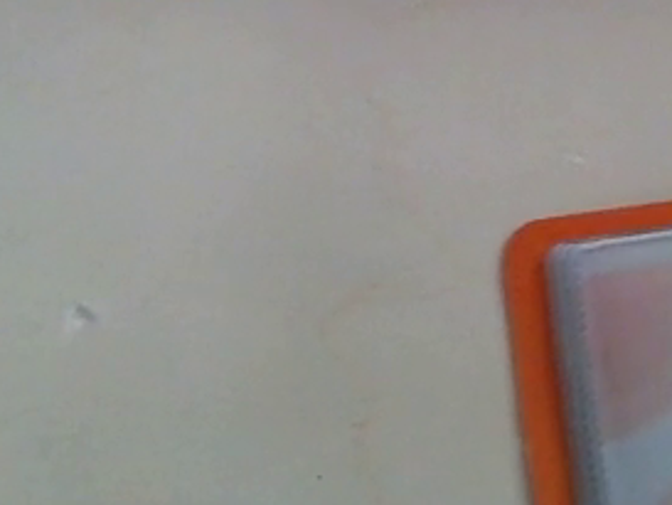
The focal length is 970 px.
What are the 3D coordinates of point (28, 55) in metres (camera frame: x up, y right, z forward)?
(0.033, -0.051, 0.166)

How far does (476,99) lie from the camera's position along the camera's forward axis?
16.8 cm

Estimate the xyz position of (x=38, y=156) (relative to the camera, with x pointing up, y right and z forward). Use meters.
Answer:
(0.016, -0.049, 0.166)

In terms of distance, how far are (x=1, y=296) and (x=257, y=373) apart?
43 mm

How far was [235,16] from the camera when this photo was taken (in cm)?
16.7

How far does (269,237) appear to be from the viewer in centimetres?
16.7

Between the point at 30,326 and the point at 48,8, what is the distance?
5.3cm

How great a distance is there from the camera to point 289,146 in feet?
0.548

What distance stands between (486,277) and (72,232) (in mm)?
70

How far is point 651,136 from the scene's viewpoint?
16.9cm

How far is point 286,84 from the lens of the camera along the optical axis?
16.7 centimetres

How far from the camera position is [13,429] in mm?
166

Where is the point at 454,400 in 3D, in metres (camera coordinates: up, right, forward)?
(-0.025, 0.020, 0.168)

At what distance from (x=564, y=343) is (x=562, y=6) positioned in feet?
0.197

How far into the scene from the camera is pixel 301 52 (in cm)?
16.7

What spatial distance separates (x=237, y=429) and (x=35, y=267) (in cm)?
4.2

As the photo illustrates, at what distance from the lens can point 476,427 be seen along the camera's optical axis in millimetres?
168
